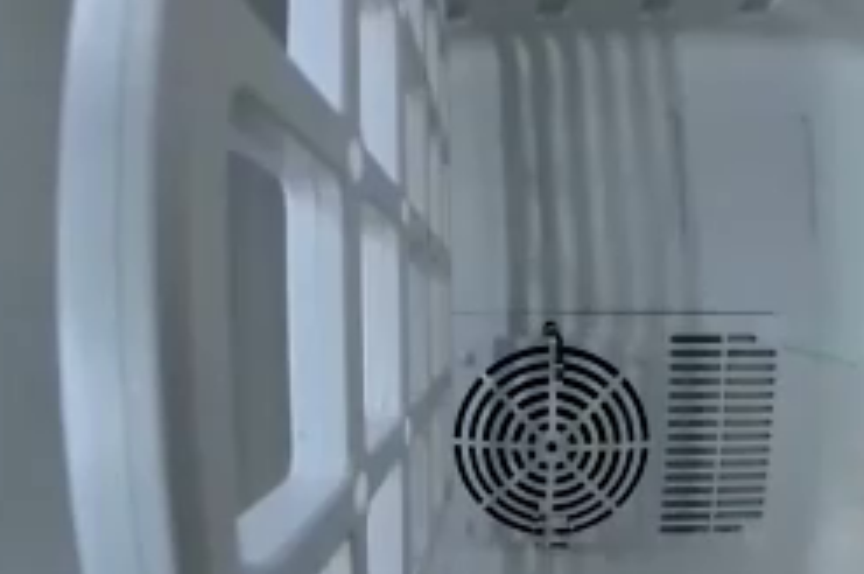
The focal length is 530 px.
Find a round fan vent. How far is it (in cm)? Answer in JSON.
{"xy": [557, 432], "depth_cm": 20.1}
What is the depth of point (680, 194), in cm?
19.0
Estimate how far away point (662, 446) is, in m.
0.199
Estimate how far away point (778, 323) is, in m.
0.191
